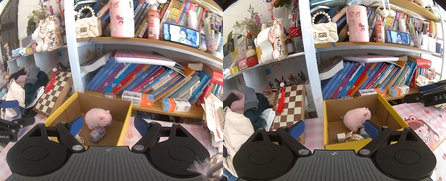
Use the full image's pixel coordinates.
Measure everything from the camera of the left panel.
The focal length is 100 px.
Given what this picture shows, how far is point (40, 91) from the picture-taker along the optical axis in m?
0.483

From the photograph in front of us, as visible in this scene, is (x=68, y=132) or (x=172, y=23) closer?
(x=68, y=132)

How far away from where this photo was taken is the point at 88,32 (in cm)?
35.2

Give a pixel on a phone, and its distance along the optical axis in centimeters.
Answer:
(181, 35), 25.3 centimeters

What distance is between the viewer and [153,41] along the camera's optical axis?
0.298 meters

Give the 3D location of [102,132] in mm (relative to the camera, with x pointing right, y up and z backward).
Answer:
(-17, -141, -346)

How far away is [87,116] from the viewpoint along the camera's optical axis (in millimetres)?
387

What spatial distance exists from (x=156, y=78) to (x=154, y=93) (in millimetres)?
82

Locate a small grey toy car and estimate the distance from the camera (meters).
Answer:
(97, 134), 0.335 meters

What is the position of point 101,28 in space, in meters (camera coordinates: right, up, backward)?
(-0.025, 0.257, -0.361)

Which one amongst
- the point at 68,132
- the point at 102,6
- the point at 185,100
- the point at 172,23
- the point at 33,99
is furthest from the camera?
the point at 33,99

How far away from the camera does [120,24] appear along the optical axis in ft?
0.920

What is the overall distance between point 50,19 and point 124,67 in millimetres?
425

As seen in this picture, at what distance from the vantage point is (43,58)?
655 mm

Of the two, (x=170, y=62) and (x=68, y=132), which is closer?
(x=68, y=132)

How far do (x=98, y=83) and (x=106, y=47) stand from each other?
0.834ft

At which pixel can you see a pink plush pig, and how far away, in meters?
(97,118), 0.365 meters

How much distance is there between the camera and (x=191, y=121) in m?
0.396

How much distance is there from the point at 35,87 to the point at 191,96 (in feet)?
2.802

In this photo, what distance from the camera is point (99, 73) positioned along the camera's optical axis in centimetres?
51.3
